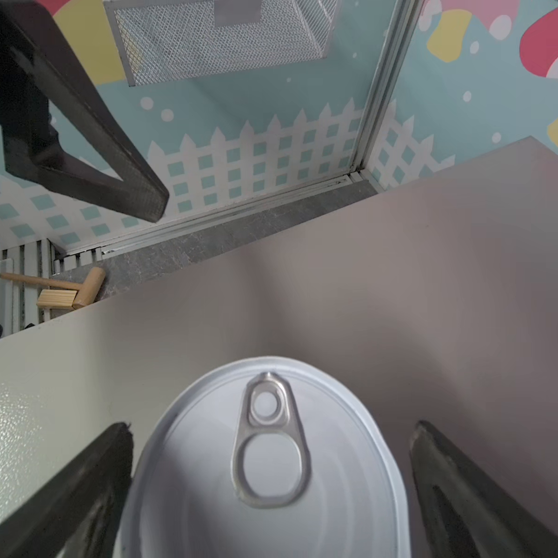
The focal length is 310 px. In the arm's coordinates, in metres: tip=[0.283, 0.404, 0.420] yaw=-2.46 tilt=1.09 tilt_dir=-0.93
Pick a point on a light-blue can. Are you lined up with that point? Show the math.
Light-blue can: pixel (267, 464)
Going straight down, the gripper lands at: (267, 444)
Gap right in the image ~ 0.000 m
Gap up in the image ~ -0.005 m
Image right, in the arm's axes = (cos(yaw), sin(yaw)) = (cos(-2.46), sin(-2.46)) = (-0.777, -0.630)
Image up, in the arm's axes = (-sin(yaw), cos(yaw)) = (0.630, -0.777)
Move = gap right * image right + gap up * image up = 0.000 * (-0.777, -0.630) + (-0.005) * (0.630, -0.777) = (-0.003, 0.004) m
Goal = tip + move = (0.283, 0.404) + (-0.003, 0.004) = (0.280, 0.408) m
Length of the move = sqrt((-0.003)**2 + 0.004**2) = 0.005 m
Lined up (within 0.02 m)? 0.005 < 0.02, so yes
